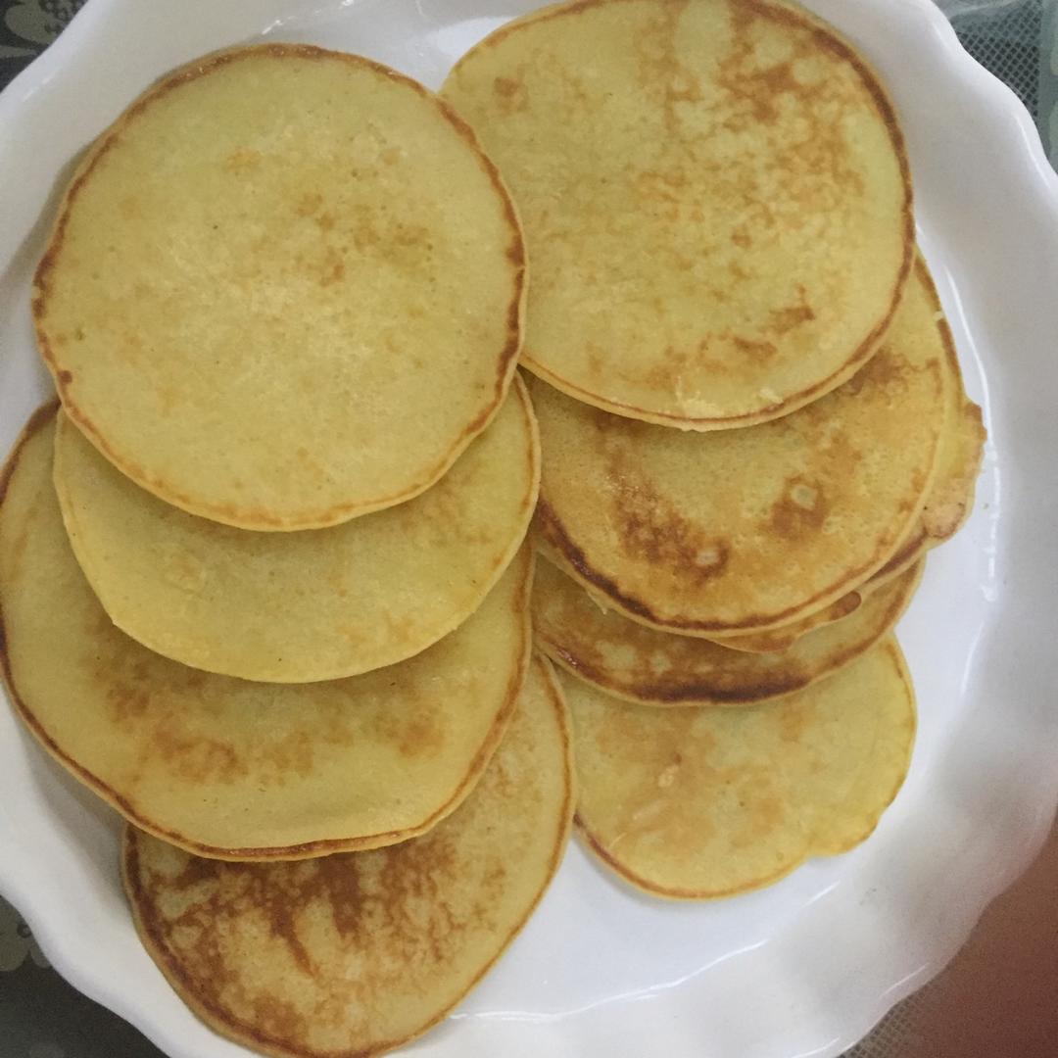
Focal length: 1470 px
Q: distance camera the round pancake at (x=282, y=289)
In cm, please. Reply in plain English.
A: Close to 32.4 cm.
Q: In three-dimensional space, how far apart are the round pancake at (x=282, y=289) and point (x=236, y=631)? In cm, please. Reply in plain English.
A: That's roughly 7.6 cm.
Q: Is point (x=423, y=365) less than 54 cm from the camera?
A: yes
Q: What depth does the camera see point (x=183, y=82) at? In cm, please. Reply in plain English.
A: Close to 32.8 cm.
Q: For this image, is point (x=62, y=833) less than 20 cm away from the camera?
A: no
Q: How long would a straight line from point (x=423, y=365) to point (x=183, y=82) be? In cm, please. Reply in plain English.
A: Approximately 8.3 cm.
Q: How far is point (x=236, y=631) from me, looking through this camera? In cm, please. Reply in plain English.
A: 32.7 cm or so.
